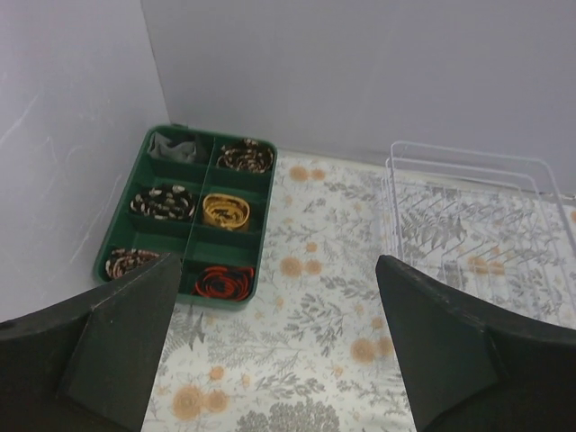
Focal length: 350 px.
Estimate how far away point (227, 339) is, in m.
0.560
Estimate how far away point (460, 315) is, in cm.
8.4
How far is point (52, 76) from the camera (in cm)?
37.0
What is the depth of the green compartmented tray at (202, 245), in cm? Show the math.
Physical span ~ 23.9 cm
Edges: (120, 200), (265, 229)
Apparent span = sqrt((265 - 120)**2 + (229 - 200)**2) = 148 px
Depth = focal length * physical span / apparent span = 350 * 23.9 / 148 = 56.5 cm
